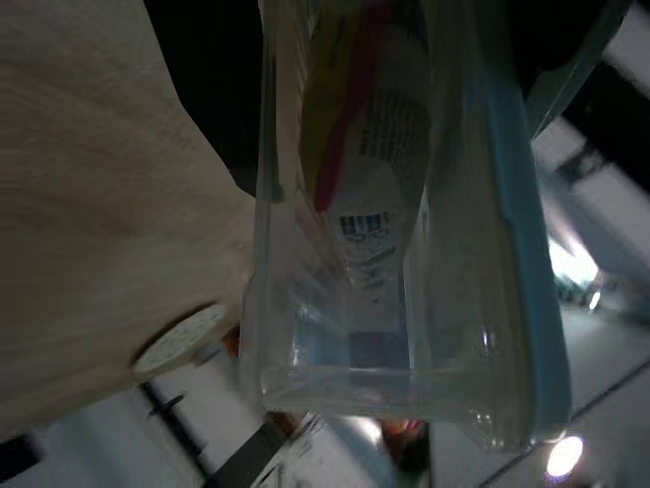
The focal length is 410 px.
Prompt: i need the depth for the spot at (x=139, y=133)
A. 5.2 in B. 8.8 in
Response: B. 8.8 in

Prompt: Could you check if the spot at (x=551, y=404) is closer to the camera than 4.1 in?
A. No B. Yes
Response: B. Yes

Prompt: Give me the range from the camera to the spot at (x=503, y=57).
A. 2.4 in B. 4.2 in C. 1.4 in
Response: A. 2.4 in

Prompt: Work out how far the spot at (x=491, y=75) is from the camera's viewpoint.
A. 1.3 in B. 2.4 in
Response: B. 2.4 in

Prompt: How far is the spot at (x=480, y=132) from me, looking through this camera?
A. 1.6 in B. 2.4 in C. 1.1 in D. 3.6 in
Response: B. 2.4 in

